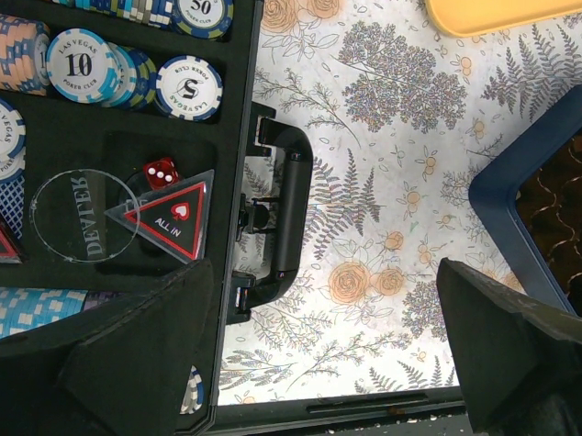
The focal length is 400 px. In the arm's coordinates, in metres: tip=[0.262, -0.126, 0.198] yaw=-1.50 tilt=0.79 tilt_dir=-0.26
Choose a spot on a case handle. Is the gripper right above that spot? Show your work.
Case handle: at (285, 216)
Where the gripper would land: (265, 218)
Gap right in the image ≈ 0.018 m
Gap up in the image ≈ 0.000 m
Image right, in the arm's axes = (cos(yaw), sin(yaw)) = (cos(-1.50), sin(-1.50)) = (0.071, -0.997)
Image up, in the arm's axes = (-sin(yaw), cos(yaw)) = (0.997, 0.071)
Move = gap right × image right + gap up × image up = 0.018 × (0.071, -0.997) + 0.000 × (0.997, 0.071) = (0.001, -0.018) m
Target = tip + move = (0.262, -0.126) + (0.001, -0.018) = (0.263, -0.144) m
Length of the move = √(0.001² + (-0.018)²) = 0.018 m
Lined up (within 0.02 m)? 0.018 < 0.02, so yes
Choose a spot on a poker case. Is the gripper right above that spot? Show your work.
Poker case: at (79, 142)
Where the gripper would land: (265, 218)
Gap right in the image ≈ -0.113 m
Gap up in the image ≈ 0.052 m
Image right, in the arm's axes = (cos(yaw), sin(yaw)) = (cos(-1.50), sin(-1.50)) = (0.071, -0.997)
Image up, in the arm's axes = (-sin(yaw), cos(yaw)) = (0.997, 0.071)
Move = gap right × image right + gap up × image up = -0.113 × (0.071, -0.997) + 0.052 × (0.997, 0.071) = (0.044, 0.116) m
Target = tip + move = (0.262, -0.126) + (0.044, 0.116) = (0.306, -0.010) m
Length of the move = √(0.044² + 0.116²) = 0.124 m
Lined up (within 0.02 m)? 0.124 ≥ 0.02, so no
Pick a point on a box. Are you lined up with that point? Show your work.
Box: at (498, 193)
Where the gripper would land: (265, 218)
Gap right in the image ≈ 0.199 m
Gap up in the image ≈ 0.017 m
Image right, in the arm's axes = (cos(yaw), sin(yaw)) = (cos(-1.50), sin(-1.50)) = (0.071, -0.997)
Image up, in the arm's axes = (-sin(yaw), cos(yaw)) = (0.997, 0.071)
Move = gap right × image right + gap up × image up = 0.199 × (0.071, -0.997) + 0.017 × (0.997, 0.071) = (0.031, -0.197) m
Target = tip + move = (0.262, -0.126) + (0.031, -0.197) = (0.293, -0.323) m
Length of the move = √(0.031² + (-0.197)²) = 0.199 m
Lined up (within 0.02 m)? 0.199 ≥ 0.02, so no
